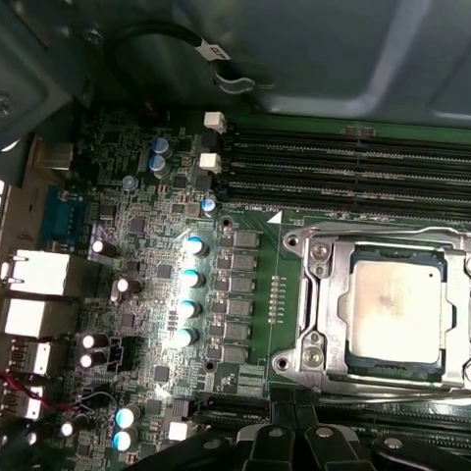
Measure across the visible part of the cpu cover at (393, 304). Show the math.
True size ~ 7.4 cm
Edges: (390, 398), (397, 230)
Apparent size = sqrt((397 - 390)**2 + (398 - 230)**2) = 168 px
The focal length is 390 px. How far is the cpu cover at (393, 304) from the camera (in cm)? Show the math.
Distance = focal length * true size / apparent size = 390 * 7.4 / 168 = 17.2 cm
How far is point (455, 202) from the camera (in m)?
0.180
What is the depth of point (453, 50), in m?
0.139
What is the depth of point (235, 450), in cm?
10.0
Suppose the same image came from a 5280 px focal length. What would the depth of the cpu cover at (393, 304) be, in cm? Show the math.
Distance = focal length * true size / apparent size = 5280 * 7.4 / 168 = 232.6 cm
